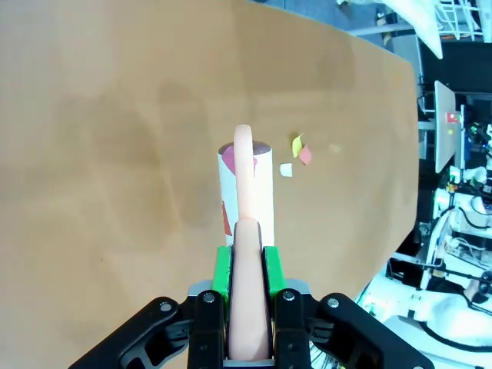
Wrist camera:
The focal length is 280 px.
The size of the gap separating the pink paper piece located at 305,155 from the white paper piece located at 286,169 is 2.2 centimetres.
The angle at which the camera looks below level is 48 degrees.
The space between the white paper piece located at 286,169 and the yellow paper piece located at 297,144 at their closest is 1.3 centimetres.
